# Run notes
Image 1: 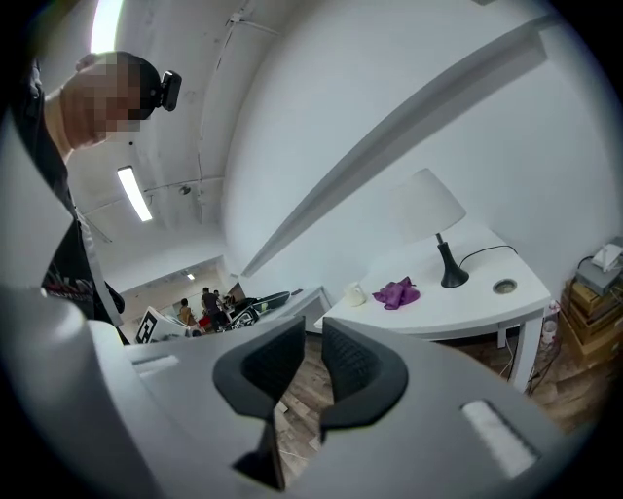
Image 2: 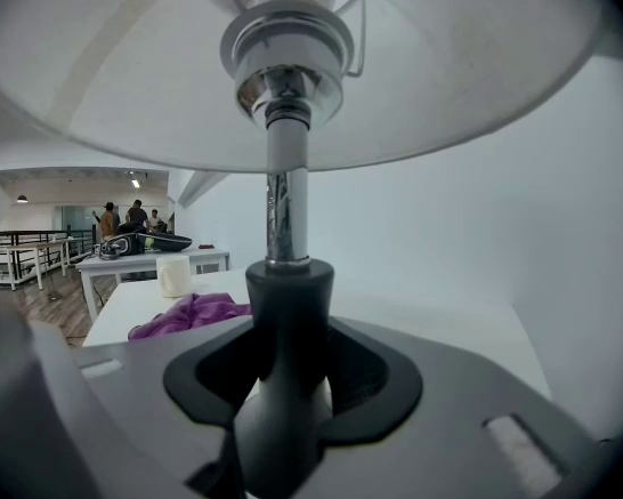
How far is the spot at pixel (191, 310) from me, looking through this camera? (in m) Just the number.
0.23
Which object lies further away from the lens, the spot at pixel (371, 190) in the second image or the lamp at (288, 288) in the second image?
spot at pixel (371, 190) in the second image
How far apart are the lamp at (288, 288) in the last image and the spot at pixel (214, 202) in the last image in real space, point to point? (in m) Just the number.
1.53
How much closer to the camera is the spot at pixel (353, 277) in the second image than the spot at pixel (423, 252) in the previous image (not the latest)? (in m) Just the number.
0.25
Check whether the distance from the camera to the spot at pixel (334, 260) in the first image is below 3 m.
Yes
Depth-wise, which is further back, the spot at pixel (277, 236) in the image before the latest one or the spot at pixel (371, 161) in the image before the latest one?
spot at pixel (277, 236) in the image before the latest one
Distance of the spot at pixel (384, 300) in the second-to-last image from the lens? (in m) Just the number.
0.52
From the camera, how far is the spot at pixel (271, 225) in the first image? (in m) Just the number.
1.52
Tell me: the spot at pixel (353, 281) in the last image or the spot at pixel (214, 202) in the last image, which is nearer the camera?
spot at pixel (353, 281) in the last image
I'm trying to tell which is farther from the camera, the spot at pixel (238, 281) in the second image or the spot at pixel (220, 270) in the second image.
spot at pixel (220, 270) in the second image
